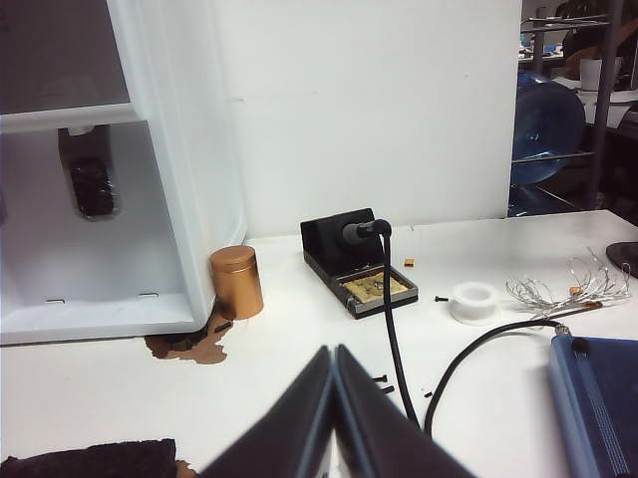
<question>What is the distance between the spot at column 216, row 428 and the sponge at column 90, row 460, measured point to point, in cm? No need to be exact. Answer in a sentence.</question>
<answer>I get 9 centimeters.</answer>
<question>Let me check the distance from the spot at column 522, row 355 to the spot at column 490, row 110. Measure in cm. No need to be exact. Answer in a sentence.</question>
<answer>It comes to 36 centimeters.</answer>
<question>hey which is further back, the spot at column 60, row 74 or the spot at column 490, row 110
Answer in a sentence.</question>
<answer>I'd go with the spot at column 490, row 110.</answer>
<question>depth of the sponge at column 90, row 460
Measure in cm. No need to be exact. Tell me briefly.</question>
<answer>Roughly 28 centimeters.</answer>
<question>quick q: the spot at column 216, row 428 under 69 centimeters from the cam? True or false?</question>
<answer>true</answer>
<question>the depth at the spot at column 9, row 21, in cm? No need to be exact. Answer in a sentence.</question>
<answer>It's about 32 centimeters away.</answer>
<question>Report the depth value at the spot at column 522, row 355. Measure in cm. No need to be exact. Tell me briefly.</question>
<answer>Maybe 39 centimeters.</answer>
